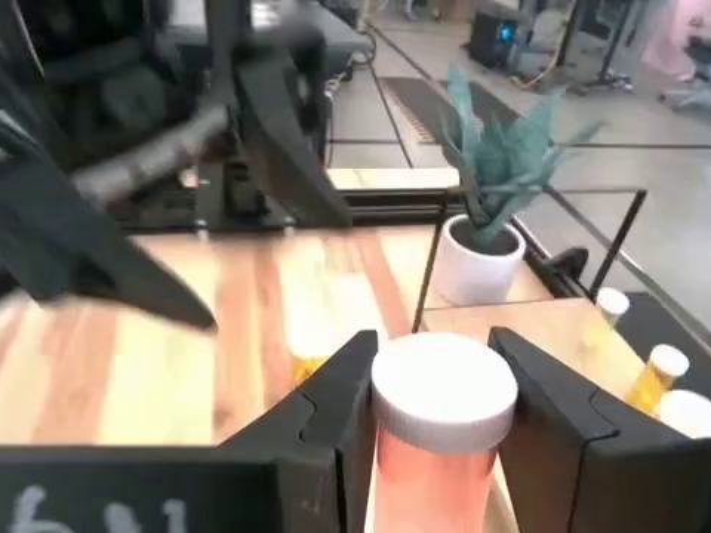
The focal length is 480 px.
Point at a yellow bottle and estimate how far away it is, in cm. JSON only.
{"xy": [667, 364], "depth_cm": 37.3}
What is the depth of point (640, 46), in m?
4.680
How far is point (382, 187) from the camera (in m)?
0.747
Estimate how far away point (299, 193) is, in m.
0.201
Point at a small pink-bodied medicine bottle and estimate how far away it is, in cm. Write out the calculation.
Pixel: (443, 378)
Opposite edges: (378, 433), (507, 433)
Size in pixels = 507 − 378 = 129 px
True size ≈ 2.1 cm
Depth = focal length × true size / size in pixels = 480 × 2.1 / 129 = 7.8 cm
